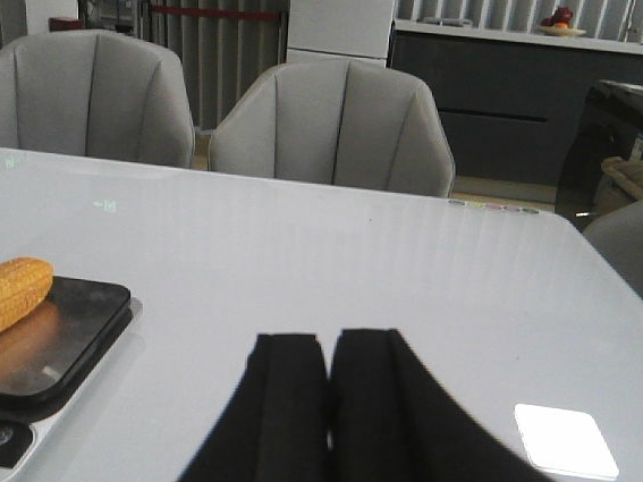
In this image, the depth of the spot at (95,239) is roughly 632 millimeters.
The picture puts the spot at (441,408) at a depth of 84 millimeters.
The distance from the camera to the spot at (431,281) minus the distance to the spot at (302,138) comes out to -550 millimeters.
